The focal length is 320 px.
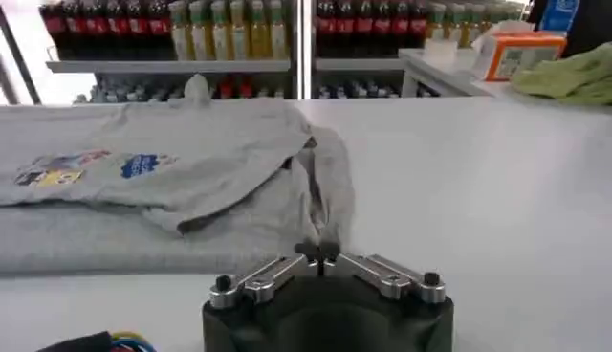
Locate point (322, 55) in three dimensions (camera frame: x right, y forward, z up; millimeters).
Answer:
(52, 1244, 495)

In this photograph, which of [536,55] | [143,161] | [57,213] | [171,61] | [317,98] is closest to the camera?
[57,213]

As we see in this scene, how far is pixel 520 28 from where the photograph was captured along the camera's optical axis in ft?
2.361

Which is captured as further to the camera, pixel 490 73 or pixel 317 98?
pixel 317 98

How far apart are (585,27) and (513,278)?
108.0cm

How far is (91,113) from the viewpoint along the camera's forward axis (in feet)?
1.598

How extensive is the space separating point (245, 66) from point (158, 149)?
3.009 feet

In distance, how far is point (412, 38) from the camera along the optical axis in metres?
1.235

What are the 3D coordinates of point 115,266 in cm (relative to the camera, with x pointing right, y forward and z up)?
(-13.4, 21.7, -5.8)

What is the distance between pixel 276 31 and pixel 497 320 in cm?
120.5

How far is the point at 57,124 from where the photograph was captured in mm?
445

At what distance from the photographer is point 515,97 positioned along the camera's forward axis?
0.601 meters

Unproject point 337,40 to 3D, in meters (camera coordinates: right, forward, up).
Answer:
(0.107, 1.230, 0.550)

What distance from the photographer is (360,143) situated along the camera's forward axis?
40.1 cm

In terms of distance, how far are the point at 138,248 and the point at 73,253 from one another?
0.043 m

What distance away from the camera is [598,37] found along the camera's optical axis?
89.2 cm

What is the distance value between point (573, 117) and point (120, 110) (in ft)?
2.357

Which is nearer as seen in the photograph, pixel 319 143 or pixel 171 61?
pixel 319 143

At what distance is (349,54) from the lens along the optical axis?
1.237 meters

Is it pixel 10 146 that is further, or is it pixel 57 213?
pixel 10 146

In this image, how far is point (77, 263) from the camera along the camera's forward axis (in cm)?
21.7

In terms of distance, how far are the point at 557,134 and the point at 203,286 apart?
500 millimetres

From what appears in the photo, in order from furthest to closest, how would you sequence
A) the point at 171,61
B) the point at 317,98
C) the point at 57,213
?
the point at 317,98 > the point at 171,61 > the point at 57,213
